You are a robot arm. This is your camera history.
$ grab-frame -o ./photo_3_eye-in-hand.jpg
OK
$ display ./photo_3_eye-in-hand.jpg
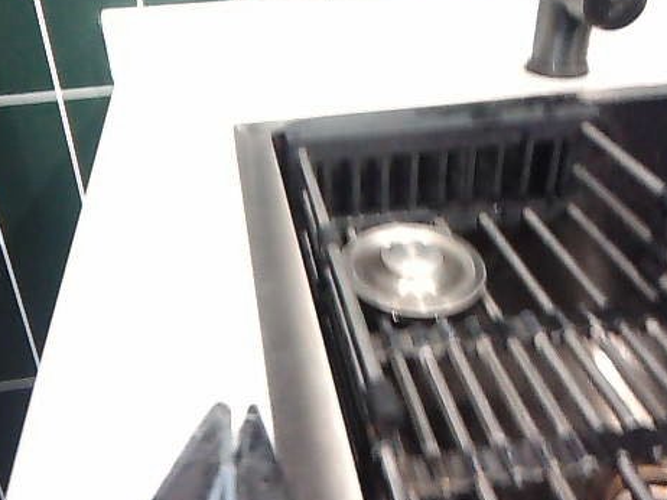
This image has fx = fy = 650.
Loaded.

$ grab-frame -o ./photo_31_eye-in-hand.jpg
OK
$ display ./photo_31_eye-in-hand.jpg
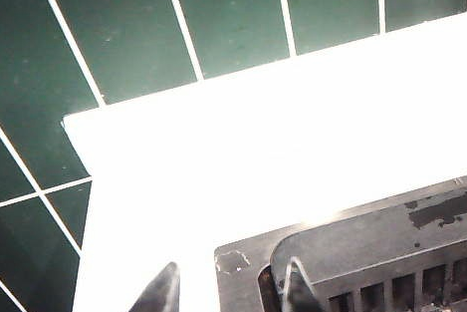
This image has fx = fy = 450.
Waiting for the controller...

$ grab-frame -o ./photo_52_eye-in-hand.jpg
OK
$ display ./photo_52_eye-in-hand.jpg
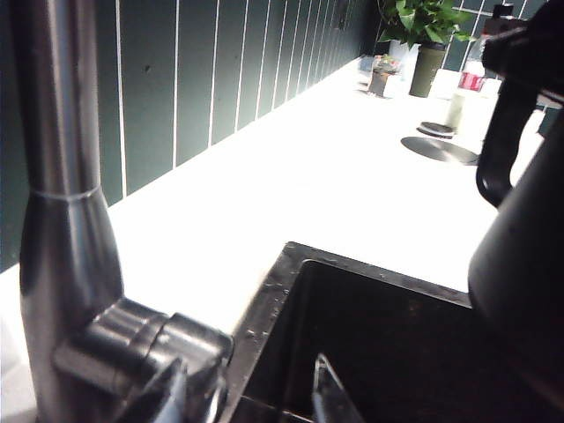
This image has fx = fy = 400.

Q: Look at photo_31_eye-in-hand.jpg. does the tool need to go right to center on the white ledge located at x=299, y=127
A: Yes.
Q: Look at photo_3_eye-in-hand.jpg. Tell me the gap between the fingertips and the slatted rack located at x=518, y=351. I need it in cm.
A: Around 28.7 centimetres, I'd say.
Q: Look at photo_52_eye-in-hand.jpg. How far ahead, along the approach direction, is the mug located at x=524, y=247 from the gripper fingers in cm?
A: 4.3 centimetres along the approach axis.
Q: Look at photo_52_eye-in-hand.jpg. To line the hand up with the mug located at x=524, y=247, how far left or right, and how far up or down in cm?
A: Needs 8.4 centimetres to the right and 0.8 centimetres up to point at the mug located at x=524, y=247.
